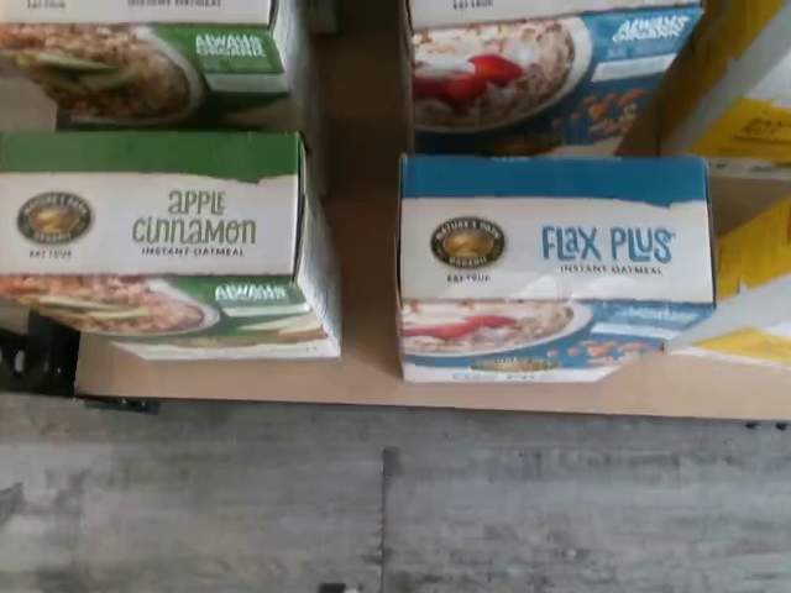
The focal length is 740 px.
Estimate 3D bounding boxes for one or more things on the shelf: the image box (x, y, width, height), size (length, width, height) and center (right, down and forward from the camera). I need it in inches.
blue oatmeal box: [399, 156, 315, 226], [4.8, 3.2, 8.1], [2.5, 0.0, 15.4] in

